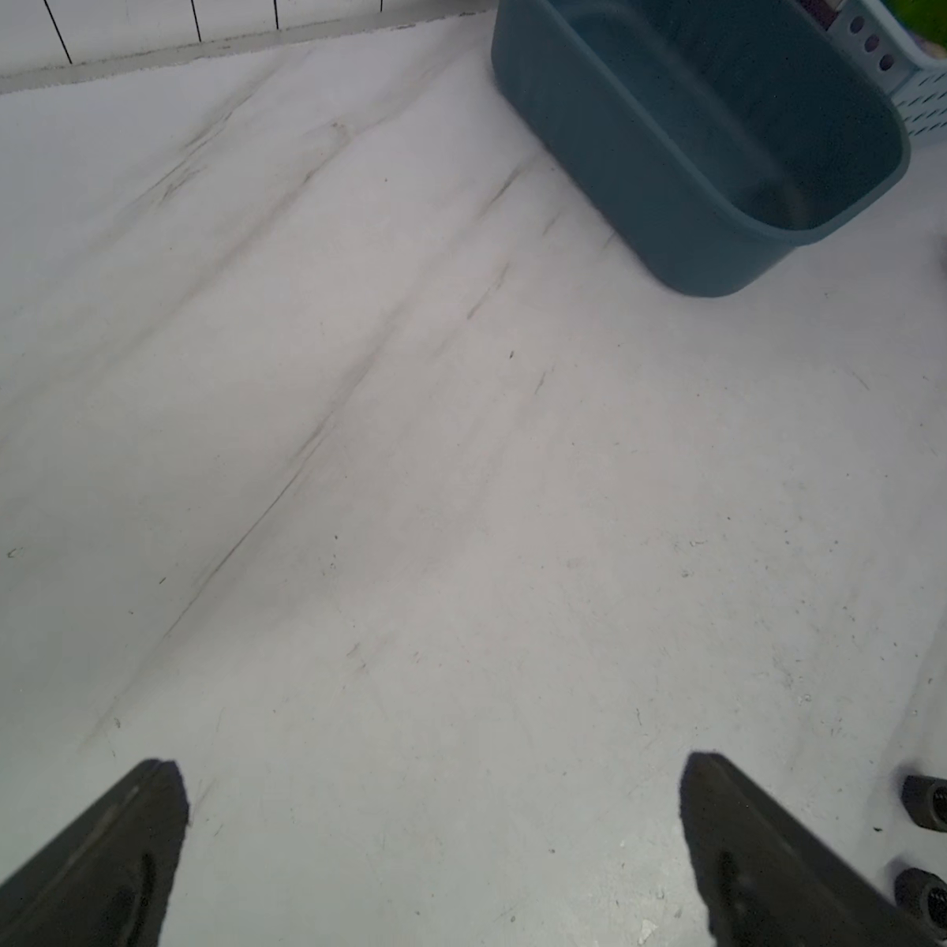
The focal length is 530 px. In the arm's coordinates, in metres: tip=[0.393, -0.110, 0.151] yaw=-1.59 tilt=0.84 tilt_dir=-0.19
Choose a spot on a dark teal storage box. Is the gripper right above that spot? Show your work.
Dark teal storage box: pixel (700, 139)
Where the gripper would land: (356, 726)
Gap right in the picture ≈ 0.221 m
Gap up in the picture ≈ 0.345 m
Picture right, in the arm's axes = (cos(yaw), sin(yaw)) = (cos(-1.59), sin(-1.59)) = (-0.019, -1.000)
Picture up, in the arm's axes = (-sin(yaw), cos(yaw)) = (1.000, -0.019)
Move = gap right × picture right + gap up × picture up = 0.221 × (-0.019, -1.000) + 0.345 × (1.000, -0.019) = (0.341, -0.228) m
Goal = tip + move = (0.393, -0.110) + (0.341, -0.228) = (0.734, -0.338) m
Length of the move = √(0.341² + (-0.228)²) = 0.410 m
Lined up (within 0.02 m)? 0.410 ≥ 0.02, so no
